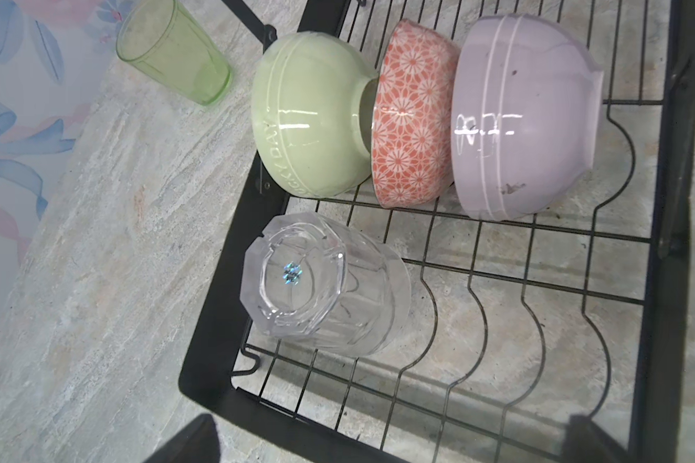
Q: If an object sitting exactly at the photo's centre swapped places with the green tumbler, which way would the green tumbler move, right or left?
A: right
Q: In photo terms, if a rope tied to the green tumbler is pulled rightwards, does the green tumbler move toward the centre or away from the centre?
A: toward the centre
